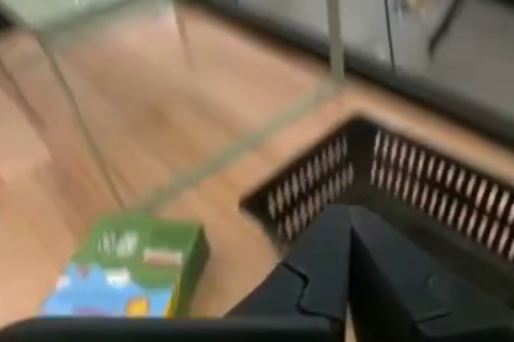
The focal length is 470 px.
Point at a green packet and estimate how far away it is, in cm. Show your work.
Position in the image: (129, 277)
Edge pixels: (69, 264), (203, 267)
Size in the image = √((203 − 69)² + (267 − 264)²) = 134 px
True size ≈ 7.8 cm
Distance = focal length × true size / size in the image = 470 × 7.8 / 134 = 27.4 cm
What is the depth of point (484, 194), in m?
0.279
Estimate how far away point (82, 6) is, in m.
0.257
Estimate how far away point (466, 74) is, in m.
1.938
